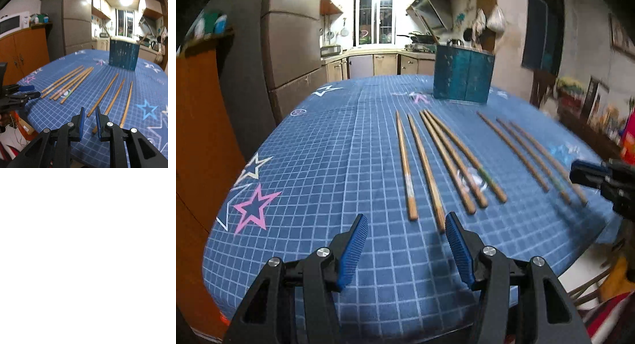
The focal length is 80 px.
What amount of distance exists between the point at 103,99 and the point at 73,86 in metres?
0.109

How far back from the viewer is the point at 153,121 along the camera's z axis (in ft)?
0.394

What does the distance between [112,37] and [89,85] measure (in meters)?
3.318

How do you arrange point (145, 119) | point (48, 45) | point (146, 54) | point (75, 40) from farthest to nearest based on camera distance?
point (146, 54) → point (48, 45) → point (75, 40) → point (145, 119)

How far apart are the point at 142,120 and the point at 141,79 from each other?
21.3cm

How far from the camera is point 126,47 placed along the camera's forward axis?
290mm

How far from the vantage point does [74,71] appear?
357 mm

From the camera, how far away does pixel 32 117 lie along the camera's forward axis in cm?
16.1

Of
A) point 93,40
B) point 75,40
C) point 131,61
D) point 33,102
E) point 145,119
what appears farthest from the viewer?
point 93,40

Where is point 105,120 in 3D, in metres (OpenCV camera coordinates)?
(0.025, 0.043, 0.084)

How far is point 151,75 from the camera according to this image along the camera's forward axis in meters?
0.301

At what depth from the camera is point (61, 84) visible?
27.4 centimetres

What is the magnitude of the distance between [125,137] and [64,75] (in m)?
0.314

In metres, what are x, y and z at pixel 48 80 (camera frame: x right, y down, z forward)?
(-0.148, -0.014, 0.305)

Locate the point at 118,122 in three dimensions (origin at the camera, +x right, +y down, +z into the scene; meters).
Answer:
(0.072, 0.081, 0.143)

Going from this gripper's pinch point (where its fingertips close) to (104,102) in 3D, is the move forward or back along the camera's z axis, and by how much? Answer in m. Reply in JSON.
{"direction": "forward", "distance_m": 0.069}

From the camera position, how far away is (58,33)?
78.4 cm

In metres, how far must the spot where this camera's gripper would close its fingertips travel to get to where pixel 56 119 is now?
0.087

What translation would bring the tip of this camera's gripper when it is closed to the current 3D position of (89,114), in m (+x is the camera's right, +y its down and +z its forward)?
(0.002, 0.024, 0.040)

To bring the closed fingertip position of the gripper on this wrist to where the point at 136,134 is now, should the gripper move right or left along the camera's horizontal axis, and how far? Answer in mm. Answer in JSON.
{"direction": "right", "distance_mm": 39}

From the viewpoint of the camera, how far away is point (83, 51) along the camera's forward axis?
0.703 metres

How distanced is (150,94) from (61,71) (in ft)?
1.254

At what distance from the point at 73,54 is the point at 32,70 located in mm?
550

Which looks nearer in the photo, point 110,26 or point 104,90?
point 104,90

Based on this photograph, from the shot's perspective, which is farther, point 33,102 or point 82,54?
point 82,54

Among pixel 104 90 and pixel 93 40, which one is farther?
pixel 93 40

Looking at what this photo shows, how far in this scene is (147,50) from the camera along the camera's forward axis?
1.029m
